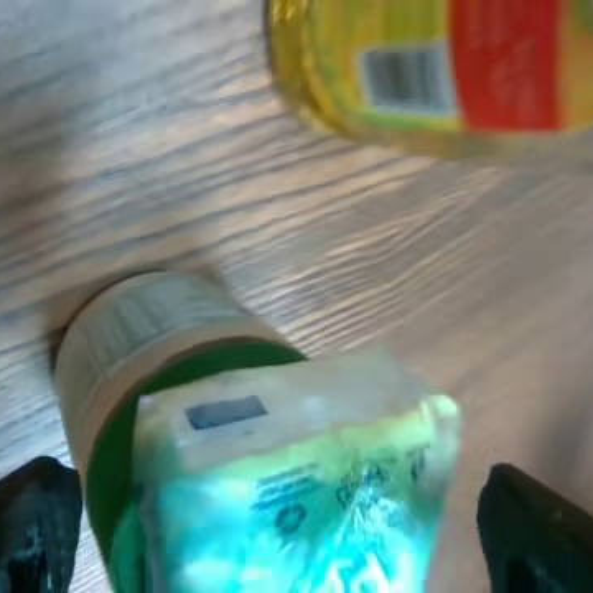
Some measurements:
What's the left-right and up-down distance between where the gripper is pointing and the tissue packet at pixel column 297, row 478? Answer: right 0.4 centimetres, up 1.6 centimetres
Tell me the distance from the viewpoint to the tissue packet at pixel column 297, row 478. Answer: 7.6 centimetres
